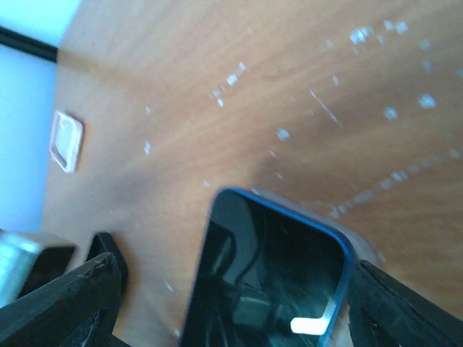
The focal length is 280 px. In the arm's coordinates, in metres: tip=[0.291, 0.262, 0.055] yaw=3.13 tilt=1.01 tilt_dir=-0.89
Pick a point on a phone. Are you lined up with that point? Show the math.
Phone: at (268, 267)
Where the gripper would land, going straight down: (284, 263)
Gap right in the picture: about -0.009 m
Gap up in the picture: about -0.003 m
Picture right, in the arm's axes = (cos(yaw), sin(yaw)) = (cos(3.13), sin(3.13)) = (-1.000, 0.012)
Picture up, in the arm's axes = (-sin(yaw), cos(yaw)) = (-0.012, -1.000)
Move = gap right * picture right + gap up * picture up = -0.009 * (-1.000, 0.012) + (-0.003) * (-0.012, -1.000) = (0.009, 0.003) m
New position = tip + move = (0.291, 0.262) + (0.009, 0.003) = (0.300, 0.265) m
Length of the move = sqrt(0.009^2 + 0.003^2) = 0.009 m
Lined up (within 0.02 m)? 0.009 < 0.02, so yes
